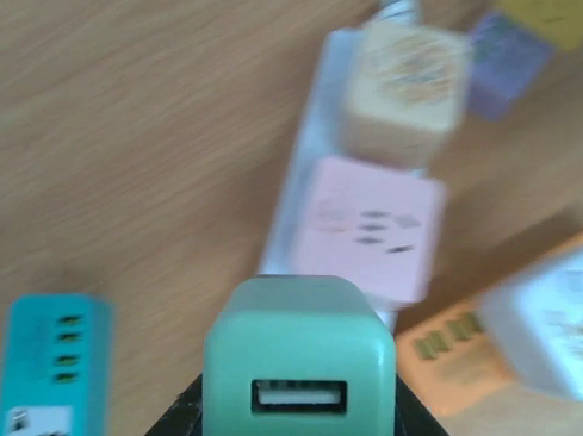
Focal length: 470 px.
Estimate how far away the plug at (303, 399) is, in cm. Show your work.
Real size: about 2.6 cm
Edge pixels: (203, 399), (394, 399)
Size in the image = 394 - 203 = 191 px
Depth = focal length * real size / size in the image = 470 * 2.6 / 191 = 6.4 cm
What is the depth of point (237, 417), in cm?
6.1
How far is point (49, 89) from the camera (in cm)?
33.1
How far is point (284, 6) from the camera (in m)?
0.34
